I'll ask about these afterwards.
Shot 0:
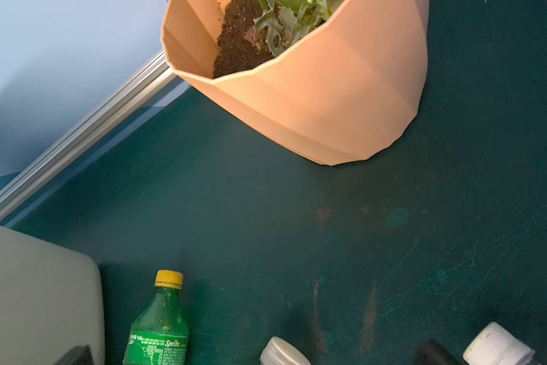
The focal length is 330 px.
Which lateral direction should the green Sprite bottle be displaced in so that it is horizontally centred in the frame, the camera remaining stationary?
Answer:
Right.
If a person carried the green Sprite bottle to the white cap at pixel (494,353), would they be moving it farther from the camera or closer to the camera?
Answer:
Closer.
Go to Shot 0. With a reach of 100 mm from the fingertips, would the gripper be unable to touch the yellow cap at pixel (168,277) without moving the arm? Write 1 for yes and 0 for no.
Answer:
1
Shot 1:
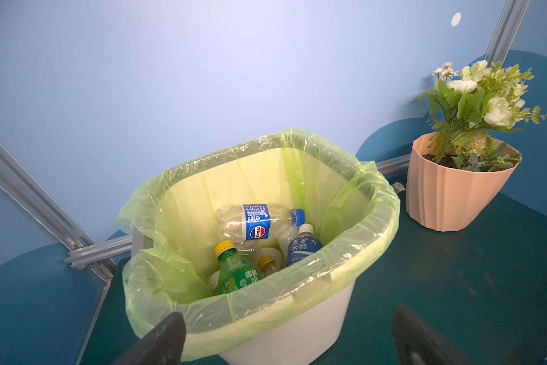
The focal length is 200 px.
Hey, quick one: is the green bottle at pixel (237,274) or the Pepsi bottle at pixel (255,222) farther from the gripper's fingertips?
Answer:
The Pepsi bottle.
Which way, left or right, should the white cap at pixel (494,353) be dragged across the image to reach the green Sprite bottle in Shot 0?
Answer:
Left.
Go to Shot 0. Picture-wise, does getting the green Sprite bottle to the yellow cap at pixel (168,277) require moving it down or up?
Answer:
Up.
